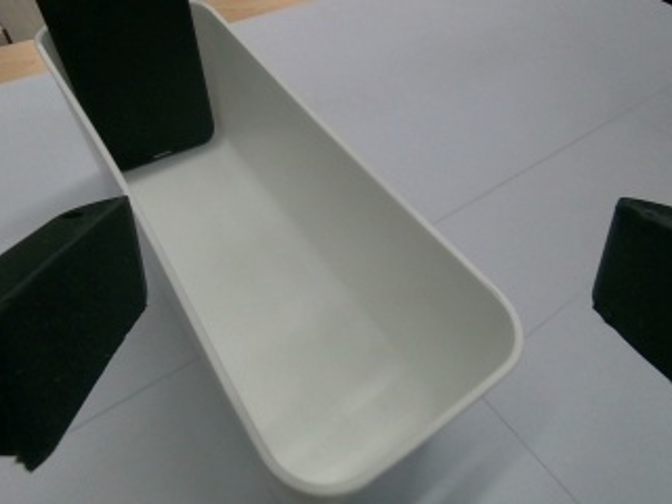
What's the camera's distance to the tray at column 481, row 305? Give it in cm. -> about 16.9 centimeters
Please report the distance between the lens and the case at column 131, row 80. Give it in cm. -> about 27.7 centimeters
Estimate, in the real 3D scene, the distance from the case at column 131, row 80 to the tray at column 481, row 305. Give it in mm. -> about 243 millimeters
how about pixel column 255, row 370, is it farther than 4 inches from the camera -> yes
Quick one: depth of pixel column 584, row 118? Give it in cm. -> about 39.3 centimeters
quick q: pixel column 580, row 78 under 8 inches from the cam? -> no
